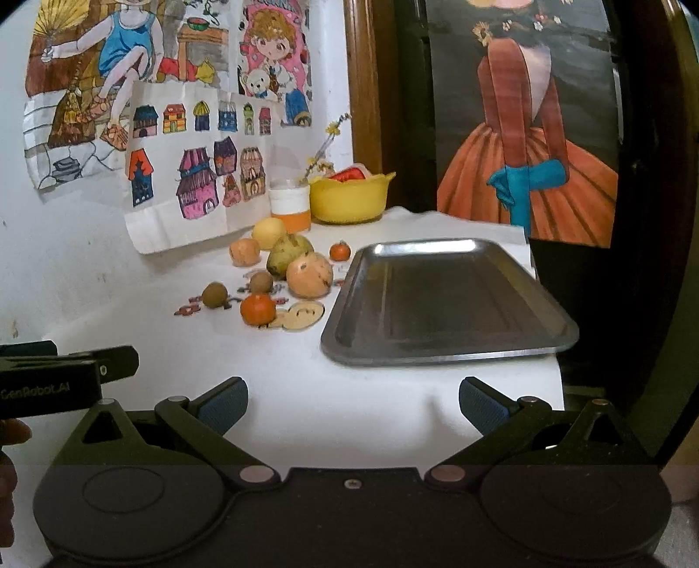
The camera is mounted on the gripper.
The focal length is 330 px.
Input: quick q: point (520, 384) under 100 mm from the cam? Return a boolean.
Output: false
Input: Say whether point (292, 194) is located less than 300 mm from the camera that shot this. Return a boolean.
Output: false
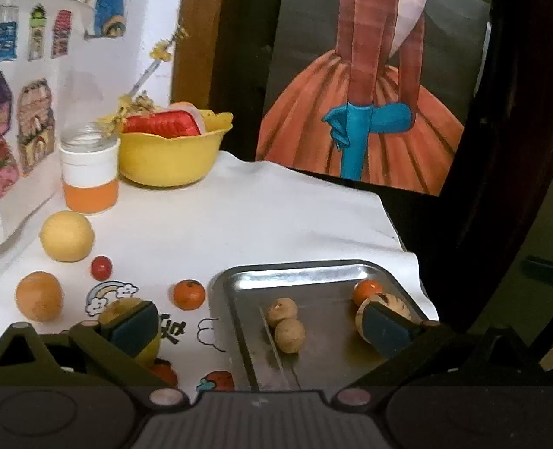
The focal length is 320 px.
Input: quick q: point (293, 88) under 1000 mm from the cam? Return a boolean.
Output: true
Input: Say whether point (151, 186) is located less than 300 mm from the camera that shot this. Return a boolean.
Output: false
